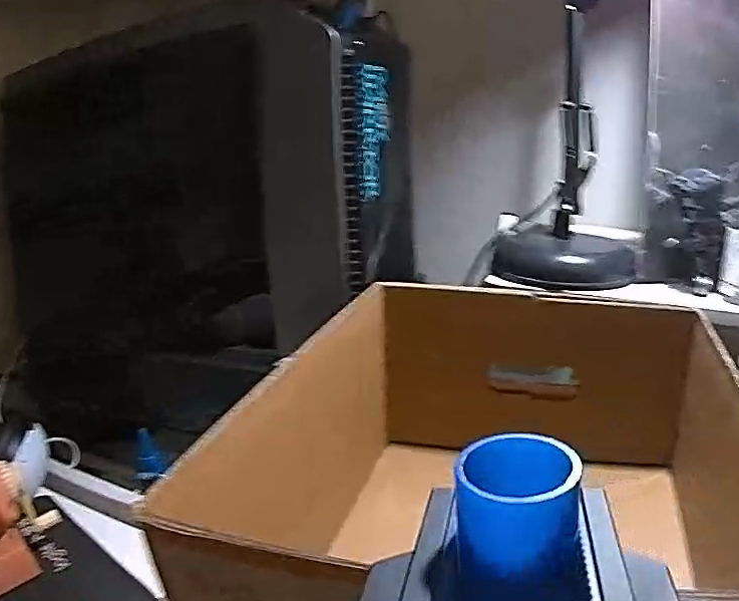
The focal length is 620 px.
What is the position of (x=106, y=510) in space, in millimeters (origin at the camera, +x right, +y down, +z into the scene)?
(-248, 179, 507)

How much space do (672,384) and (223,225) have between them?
0.427 metres

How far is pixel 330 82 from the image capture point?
19.55 inches

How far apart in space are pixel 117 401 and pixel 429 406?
425 millimetres

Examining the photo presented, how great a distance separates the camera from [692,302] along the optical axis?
0.506 m

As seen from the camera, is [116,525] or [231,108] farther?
[231,108]

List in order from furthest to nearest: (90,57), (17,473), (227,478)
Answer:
(90,57) > (17,473) > (227,478)

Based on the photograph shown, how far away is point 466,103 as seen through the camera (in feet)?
2.274

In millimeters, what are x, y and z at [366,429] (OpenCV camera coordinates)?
(-4, 106, 506)

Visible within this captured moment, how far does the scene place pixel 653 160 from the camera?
0.526 m

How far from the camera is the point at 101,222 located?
64.3 centimetres

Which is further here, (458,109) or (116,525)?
(458,109)

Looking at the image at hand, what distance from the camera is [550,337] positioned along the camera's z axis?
49.6 cm

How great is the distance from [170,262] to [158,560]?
423mm

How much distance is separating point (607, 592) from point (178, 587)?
0.700 ft

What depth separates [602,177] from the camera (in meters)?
0.641

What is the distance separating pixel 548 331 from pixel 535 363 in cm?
3.1

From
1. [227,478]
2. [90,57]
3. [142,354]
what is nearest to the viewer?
[227,478]

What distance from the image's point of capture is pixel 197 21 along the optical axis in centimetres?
51.7

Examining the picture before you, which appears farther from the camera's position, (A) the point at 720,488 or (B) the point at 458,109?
(B) the point at 458,109

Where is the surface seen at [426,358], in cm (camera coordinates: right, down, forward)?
(5.0, 5.1, 53.8)

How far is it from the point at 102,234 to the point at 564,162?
49.7 cm

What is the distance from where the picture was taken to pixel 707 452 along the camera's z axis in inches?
14.09
